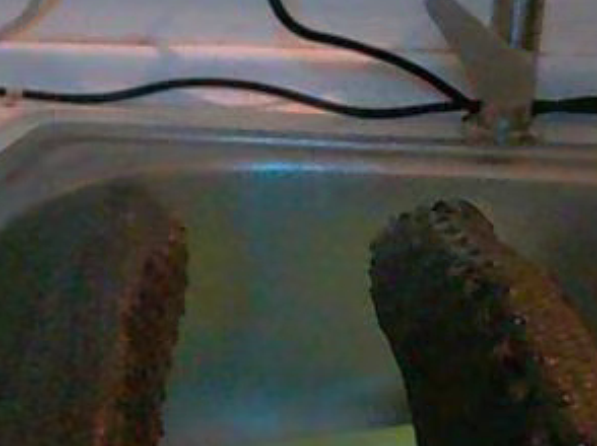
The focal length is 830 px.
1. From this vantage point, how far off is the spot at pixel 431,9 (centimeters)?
Around 41.3 cm.
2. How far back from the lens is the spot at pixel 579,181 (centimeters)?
Around 42.6 cm.
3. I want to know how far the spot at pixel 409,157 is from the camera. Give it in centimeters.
Around 43.8 cm.
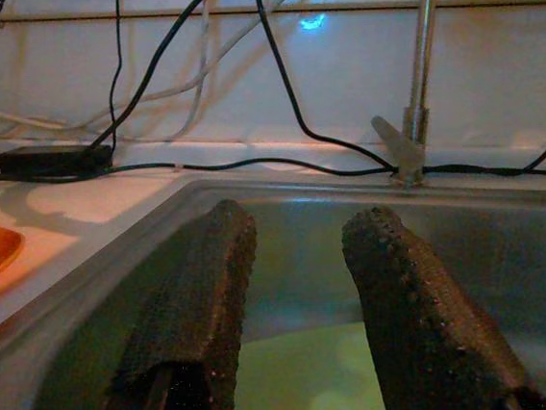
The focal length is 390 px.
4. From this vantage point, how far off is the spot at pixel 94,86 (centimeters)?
Around 51.9 cm.
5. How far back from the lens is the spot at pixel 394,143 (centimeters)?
Around 41.2 cm.
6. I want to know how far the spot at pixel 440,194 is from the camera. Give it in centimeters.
Around 42.5 cm.
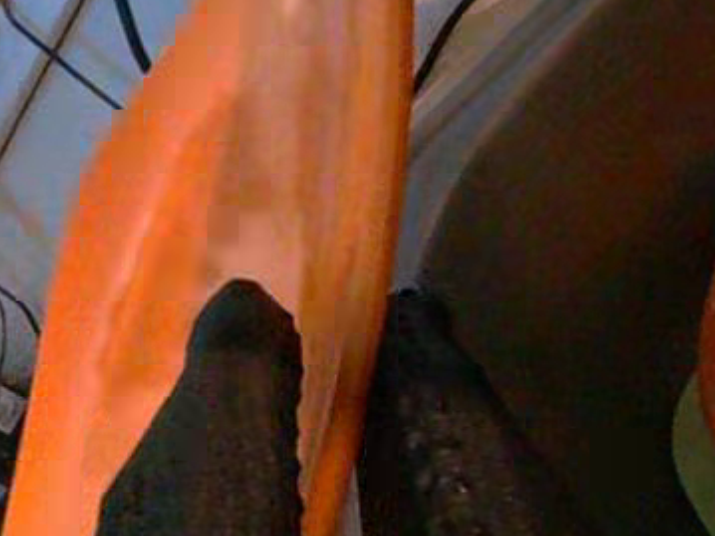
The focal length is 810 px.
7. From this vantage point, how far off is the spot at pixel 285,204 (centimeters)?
Around 15.5 cm.
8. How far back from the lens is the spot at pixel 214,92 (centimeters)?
Around 20.7 cm.
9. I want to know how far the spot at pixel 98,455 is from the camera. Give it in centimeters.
Around 21.2 cm.
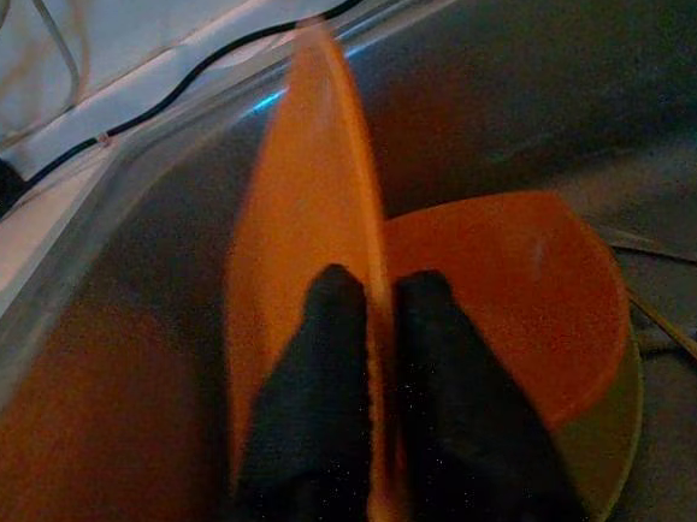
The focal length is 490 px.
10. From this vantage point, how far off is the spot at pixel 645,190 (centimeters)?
Around 33.2 cm.
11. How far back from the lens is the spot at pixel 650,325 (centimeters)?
Around 28.8 cm.
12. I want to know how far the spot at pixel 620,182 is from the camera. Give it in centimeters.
Around 33.8 cm.
